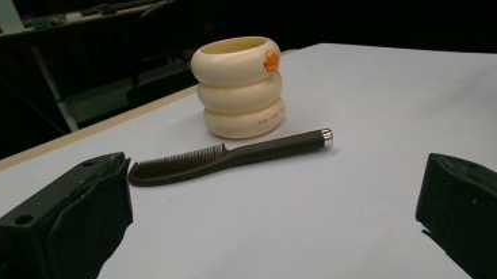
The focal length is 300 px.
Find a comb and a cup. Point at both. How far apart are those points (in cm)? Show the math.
Comb: pixel (190, 165), depth: about 29.8 cm
Cup: pixel (234, 62), depth: about 29.6 cm
Difference across the image: about 11.3 cm
Depth difference = 29.8 - 29.6 = 0.2 cm
Straight-line distance = sqrt(difference across the image^2 + depth difference^2) = sqrt(11.3^2 + 0.2^2) = 11.3 cm
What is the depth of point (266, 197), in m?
0.255
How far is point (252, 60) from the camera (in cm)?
29.8
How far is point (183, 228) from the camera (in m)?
0.235
